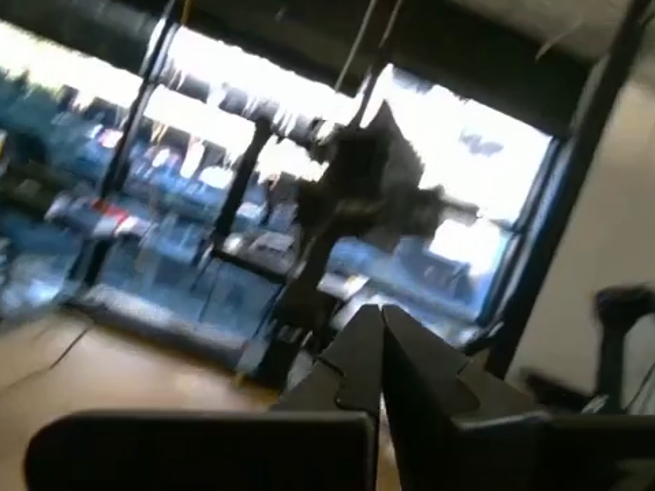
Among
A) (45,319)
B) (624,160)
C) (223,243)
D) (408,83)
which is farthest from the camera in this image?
(408,83)

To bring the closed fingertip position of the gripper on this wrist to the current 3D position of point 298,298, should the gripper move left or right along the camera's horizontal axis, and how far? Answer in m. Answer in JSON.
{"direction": "left", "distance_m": 0.063}

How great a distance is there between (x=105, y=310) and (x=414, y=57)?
2.989 metres

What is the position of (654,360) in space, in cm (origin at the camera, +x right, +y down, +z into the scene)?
(239.7, 84.6, 313.2)

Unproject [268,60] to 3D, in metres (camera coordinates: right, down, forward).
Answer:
(-0.437, -1.370, 3.282)

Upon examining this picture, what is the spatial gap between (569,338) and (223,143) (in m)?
2.995

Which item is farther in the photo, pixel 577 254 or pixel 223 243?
pixel 577 254

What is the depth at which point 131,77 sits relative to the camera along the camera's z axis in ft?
11.198

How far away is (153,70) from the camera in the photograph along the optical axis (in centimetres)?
335.6

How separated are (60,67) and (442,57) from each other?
9.453ft

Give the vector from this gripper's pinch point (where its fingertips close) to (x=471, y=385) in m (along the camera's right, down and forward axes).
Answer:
(0.009, 0.001, -0.044)

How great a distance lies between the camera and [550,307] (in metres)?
3.165

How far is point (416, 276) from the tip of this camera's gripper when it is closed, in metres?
3.710

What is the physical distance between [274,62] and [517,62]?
177.1 centimetres

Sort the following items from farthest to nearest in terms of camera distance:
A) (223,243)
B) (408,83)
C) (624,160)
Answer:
(408,83), (624,160), (223,243)

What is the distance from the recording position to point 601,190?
9.945ft

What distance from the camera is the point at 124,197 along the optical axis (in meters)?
3.492

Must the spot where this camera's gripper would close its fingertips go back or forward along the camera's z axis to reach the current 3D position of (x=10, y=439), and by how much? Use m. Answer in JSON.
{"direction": "forward", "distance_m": 0.312}

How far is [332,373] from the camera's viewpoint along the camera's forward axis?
0.228 feet

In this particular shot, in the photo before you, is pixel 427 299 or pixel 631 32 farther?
pixel 427 299

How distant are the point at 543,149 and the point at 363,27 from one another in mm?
1790

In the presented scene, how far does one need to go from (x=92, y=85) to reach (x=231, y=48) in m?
1.110

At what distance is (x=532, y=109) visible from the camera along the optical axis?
3243 mm

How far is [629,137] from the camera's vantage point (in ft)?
9.774

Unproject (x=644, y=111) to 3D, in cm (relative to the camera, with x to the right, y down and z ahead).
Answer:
(219.0, -92.8, 296.4)

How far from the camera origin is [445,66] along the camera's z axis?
319.4 cm

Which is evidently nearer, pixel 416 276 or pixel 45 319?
pixel 45 319
